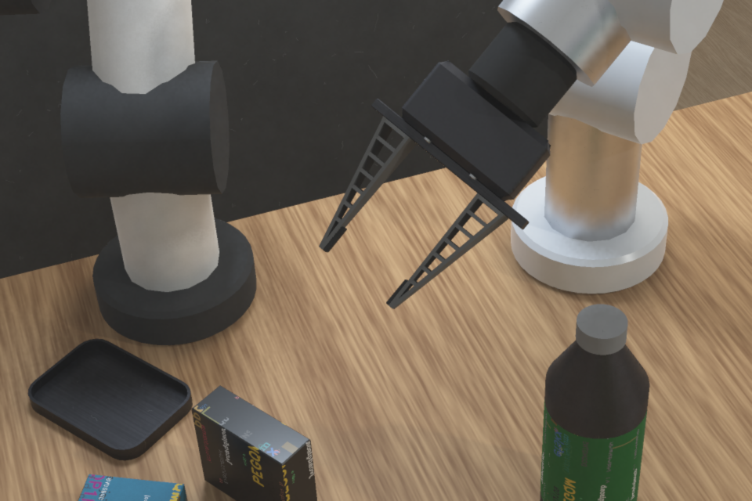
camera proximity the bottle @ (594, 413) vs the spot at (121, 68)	bottle @ (594, 413)
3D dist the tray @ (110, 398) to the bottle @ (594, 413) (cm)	37.5
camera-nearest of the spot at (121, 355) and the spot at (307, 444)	spot at (307, 444)
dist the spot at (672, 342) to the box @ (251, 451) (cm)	34.2
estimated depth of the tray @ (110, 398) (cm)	103.0
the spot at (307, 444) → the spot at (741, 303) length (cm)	38.1
